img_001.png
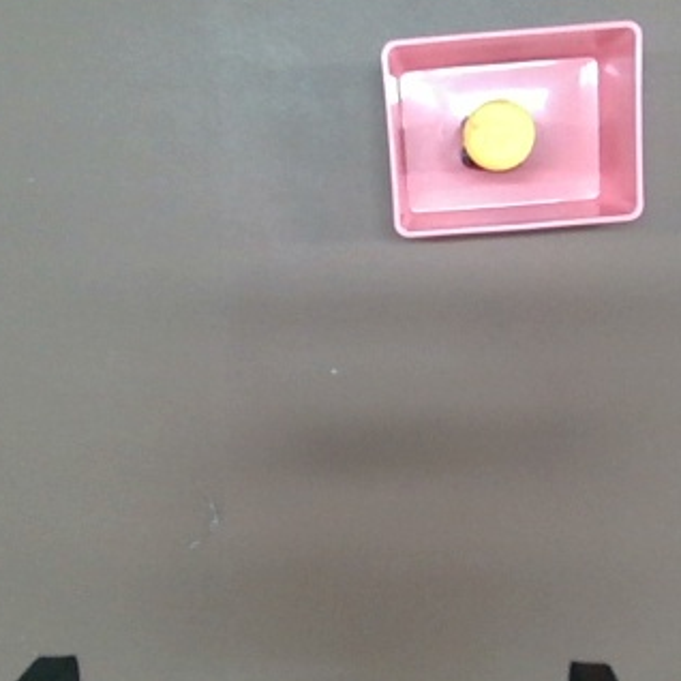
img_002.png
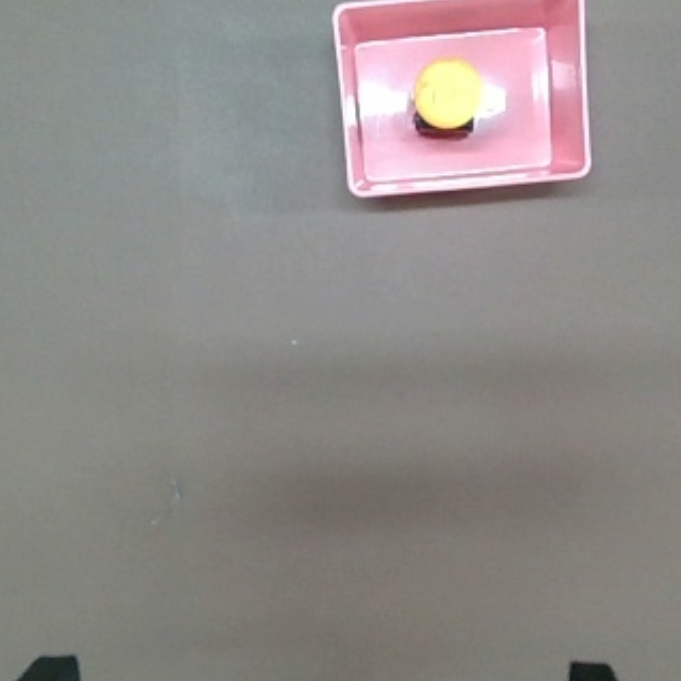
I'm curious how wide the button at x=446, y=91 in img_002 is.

Roughly 0.038 metres.

